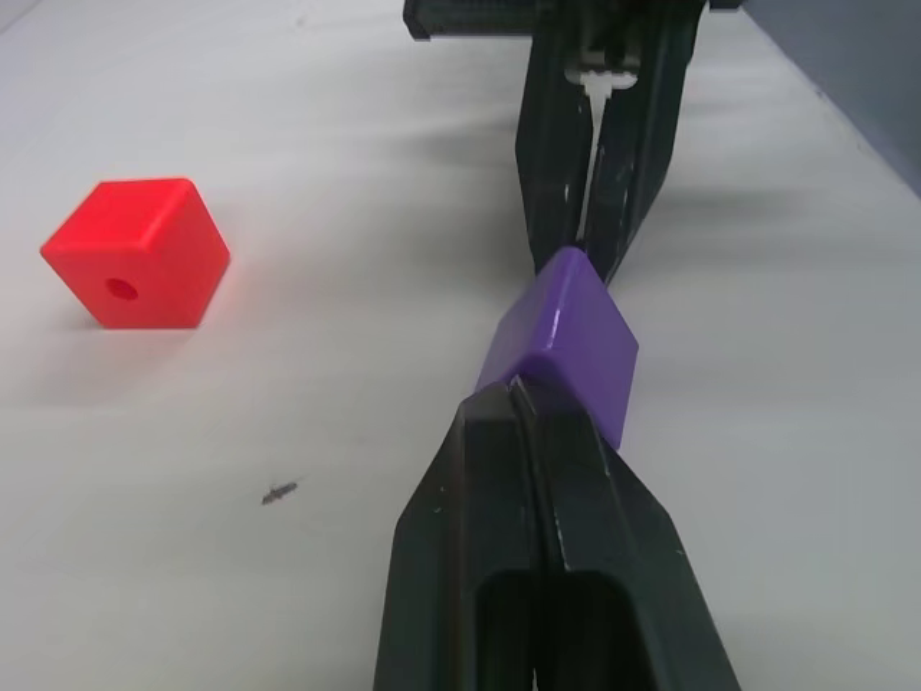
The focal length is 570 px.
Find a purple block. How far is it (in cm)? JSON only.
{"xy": [564, 337], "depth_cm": 9.7}
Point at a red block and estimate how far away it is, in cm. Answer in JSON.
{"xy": [141, 255], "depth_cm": 13.2}
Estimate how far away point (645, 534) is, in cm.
6.2
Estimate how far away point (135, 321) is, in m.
0.15
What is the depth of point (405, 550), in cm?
6.4
